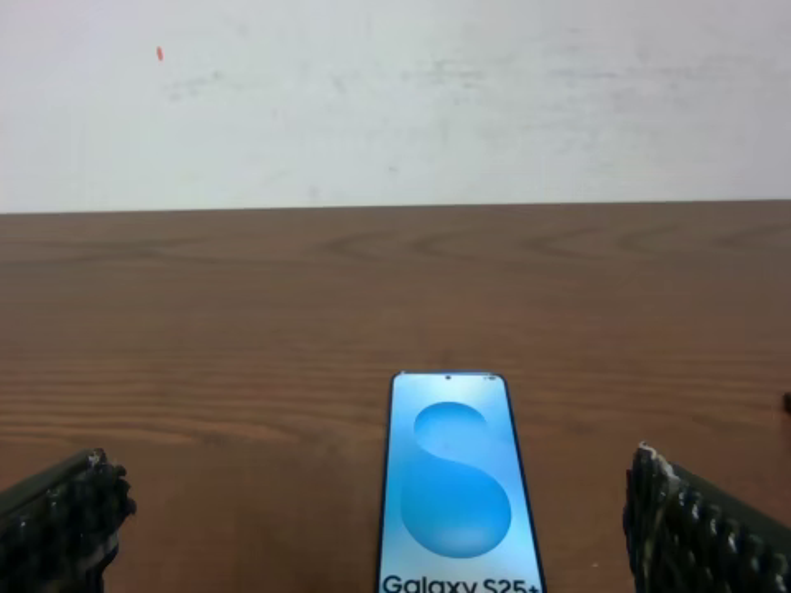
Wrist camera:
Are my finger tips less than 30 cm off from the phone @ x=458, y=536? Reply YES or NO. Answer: YES.
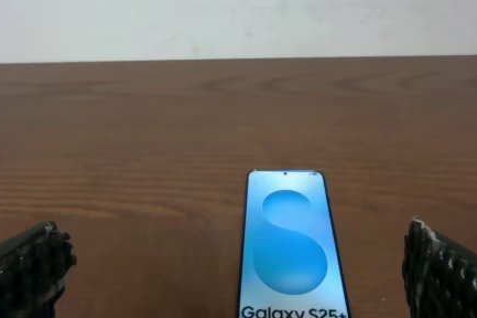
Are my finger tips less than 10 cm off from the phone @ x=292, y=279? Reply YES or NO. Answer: NO.
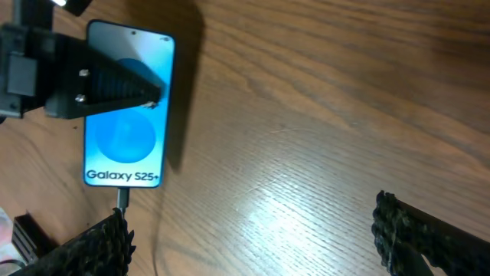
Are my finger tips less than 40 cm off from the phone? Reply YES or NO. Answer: YES.
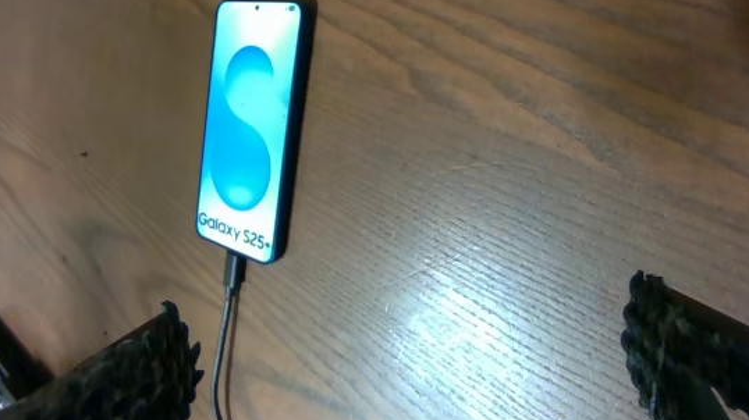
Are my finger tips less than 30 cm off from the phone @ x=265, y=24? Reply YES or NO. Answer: YES.
